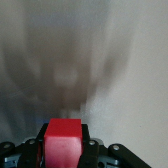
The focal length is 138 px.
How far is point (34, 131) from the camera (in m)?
0.205
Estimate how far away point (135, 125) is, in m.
0.189
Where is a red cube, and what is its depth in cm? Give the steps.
Position in the image: (63, 144)
Endpoints: (44, 143), (82, 143)
Size in pixels = 82 - 44 = 38 px
Physical size ≈ 3.1 cm
Distance from the camera = focal length * physical size / size in pixels = 138 * 3.1 / 38 = 11.3 cm
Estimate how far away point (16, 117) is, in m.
0.197
